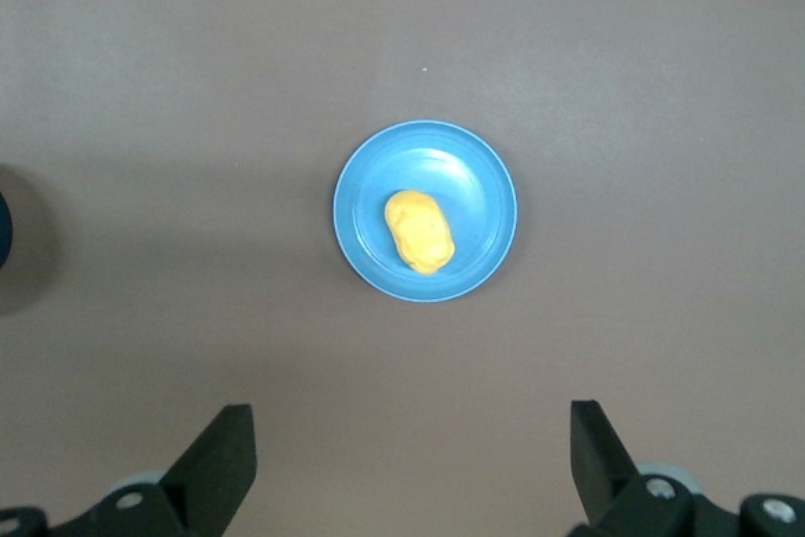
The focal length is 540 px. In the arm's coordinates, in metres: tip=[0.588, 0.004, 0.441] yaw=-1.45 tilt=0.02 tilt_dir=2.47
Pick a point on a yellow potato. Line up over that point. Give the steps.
Yellow potato: pixel (415, 219)
Spot straight below the gripper: (439, 224)
Offset right in the image ≈ -0.025 m
Offset up in the image ≈ 0.005 m
Image right, in the arm's axes = (cos(yaw), sin(yaw)) = (cos(-1.45), sin(-1.45)) = (0.121, -0.993)
Image up, in the arm's axes = (-sin(yaw), cos(yaw)) = (0.993, 0.121)
Move = offset right × image right + offset up × image up = -0.025 × (0.121, -0.993) + 0.005 × (0.993, 0.121) = (0.002, 0.025) m
Target = tip + move = (0.588, 0.004) + (0.002, 0.025) = (0.590, 0.029) m
Distance to move = √(0.002² + 0.025²) = 0.025 m
Lined up to begin with (within 0.02 m)? 0.025 ≥ 0.02, so no
